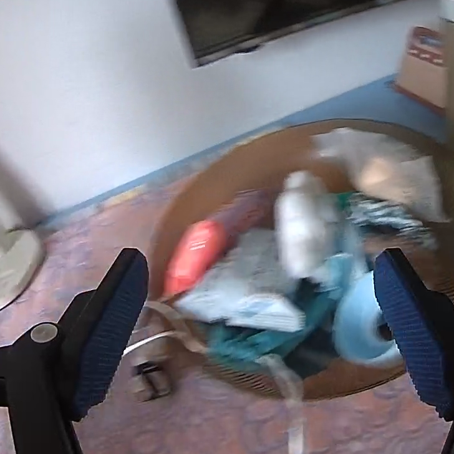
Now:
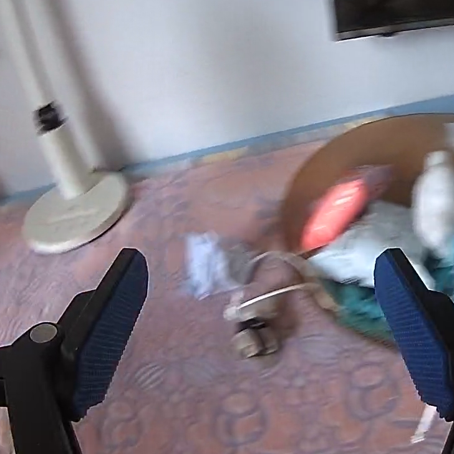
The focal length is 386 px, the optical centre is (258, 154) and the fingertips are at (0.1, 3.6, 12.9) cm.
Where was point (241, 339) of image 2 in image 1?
[135, 384]
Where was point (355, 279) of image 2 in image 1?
[222, 319]
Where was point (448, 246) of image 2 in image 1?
[322, 270]
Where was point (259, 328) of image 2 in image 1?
[150, 373]
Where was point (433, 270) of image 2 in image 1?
[312, 297]
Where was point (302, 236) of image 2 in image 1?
[165, 282]
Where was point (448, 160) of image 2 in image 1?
[307, 181]
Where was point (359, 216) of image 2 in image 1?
[223, 253]
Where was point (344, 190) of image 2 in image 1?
[197, 231]
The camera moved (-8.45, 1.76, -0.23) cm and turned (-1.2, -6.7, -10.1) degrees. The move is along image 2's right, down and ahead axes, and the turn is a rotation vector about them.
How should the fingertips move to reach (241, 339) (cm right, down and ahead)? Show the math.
In image 1: (135, 384)
Lens distortion: too large to triangulate
Depth by eye ~ 27.3 cm
Right of the camera ~ -1.3 cm
Down from the camera ~ 14.3 cm
From the fingertips = (right, down, depth) - fingertips = (-1.3, 14.3, 27.3) - (0.1, 3.6, 12.9) = (-1.4, 10.7, 14.4) cm
Between the fingers? no
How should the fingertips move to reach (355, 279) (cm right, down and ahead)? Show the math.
In image 1: (222, 319)
Lens distortion: too large to triangulate
Depth by eye ~ 25.9 cm
Right of the camera ~ 6.9 cm
Down from the camera ~ 8.9 cm
From the fingertips = (right, down, depth) - fingertips = (6.9, 8.9, 25.9) - (0.1, 3.6, 12.9) = (6.8, 5.3, 13.0) cm
Between the fingers? no
